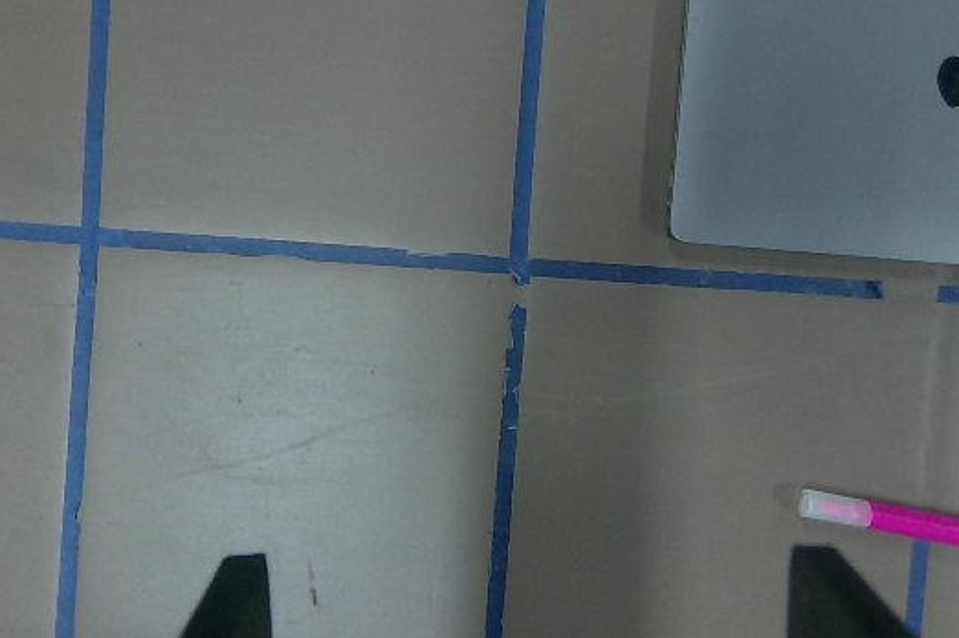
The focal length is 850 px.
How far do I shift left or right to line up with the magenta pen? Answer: right 18.9cm
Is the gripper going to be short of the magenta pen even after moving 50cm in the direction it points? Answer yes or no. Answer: no
